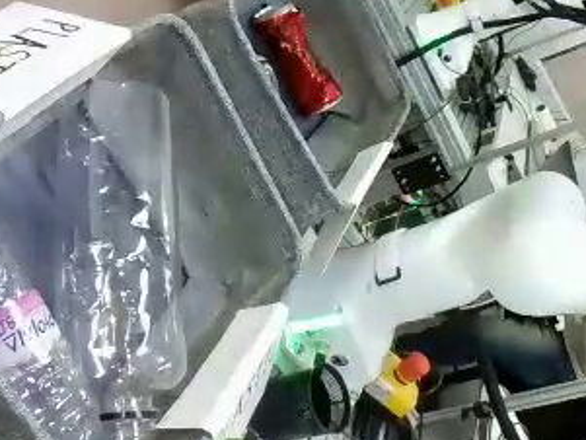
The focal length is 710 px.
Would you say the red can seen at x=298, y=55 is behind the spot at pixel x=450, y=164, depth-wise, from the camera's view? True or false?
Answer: False
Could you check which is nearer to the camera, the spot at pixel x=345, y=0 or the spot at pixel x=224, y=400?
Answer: The nearer to the camera, of the spot at pixel x=345, y=0 and the spot at pixel x=224, y=400, is the spot at pixel x=224, y=400.
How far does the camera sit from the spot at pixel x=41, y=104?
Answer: The spot at pixel x=41, y=104 lies at roughly 37.5cm from the camera.
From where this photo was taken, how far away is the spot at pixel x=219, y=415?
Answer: From the viewpoint of this photo, the spot at pixel x=219, y=415 is 42.0cm away.
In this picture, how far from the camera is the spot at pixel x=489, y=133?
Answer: The spot at pixel x=489, y=133 has a depth from the camera of 214.9cm.
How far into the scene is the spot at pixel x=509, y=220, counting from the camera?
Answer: Relative to the camera, the spot at pixel x=509, y=220 sits at a depth of 75.0cm.
